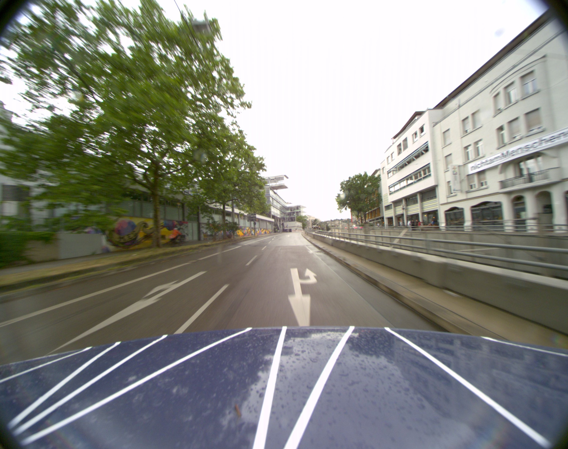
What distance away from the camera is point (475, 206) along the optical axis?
23.7m

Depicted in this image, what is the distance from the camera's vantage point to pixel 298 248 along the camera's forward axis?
50.8 ft

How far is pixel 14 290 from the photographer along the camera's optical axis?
5.60m

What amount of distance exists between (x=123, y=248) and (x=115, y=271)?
11.3 meters

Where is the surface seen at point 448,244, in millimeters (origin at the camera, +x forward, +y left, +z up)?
(14120, -11548, -1243)

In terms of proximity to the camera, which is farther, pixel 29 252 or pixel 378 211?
pixel 378 211

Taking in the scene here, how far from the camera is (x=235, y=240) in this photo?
2393cm

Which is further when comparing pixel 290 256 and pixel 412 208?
pixel 412 208

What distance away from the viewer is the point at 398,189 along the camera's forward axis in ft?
131

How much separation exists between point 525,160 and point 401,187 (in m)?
20.1

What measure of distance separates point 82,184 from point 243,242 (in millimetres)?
16896

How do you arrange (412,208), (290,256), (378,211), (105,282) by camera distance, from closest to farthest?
(105,282), (290,256), (412,208), (378,211)

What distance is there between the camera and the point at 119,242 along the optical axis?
55.5ft

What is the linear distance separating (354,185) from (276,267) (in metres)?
60.0

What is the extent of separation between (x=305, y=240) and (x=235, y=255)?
12320mm

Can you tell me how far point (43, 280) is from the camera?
6.38m

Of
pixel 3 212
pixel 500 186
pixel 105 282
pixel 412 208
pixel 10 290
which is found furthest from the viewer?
pixel 412 208

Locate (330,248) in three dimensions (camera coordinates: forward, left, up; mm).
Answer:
(13408, -3025, -1467)

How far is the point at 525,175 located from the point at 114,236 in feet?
122

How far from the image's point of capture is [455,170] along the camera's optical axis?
25.0m

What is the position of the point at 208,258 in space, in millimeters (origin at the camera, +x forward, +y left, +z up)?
(12096, 4678, -1901)

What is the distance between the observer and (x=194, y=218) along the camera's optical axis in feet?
92.6

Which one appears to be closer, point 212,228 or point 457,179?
point 212,228
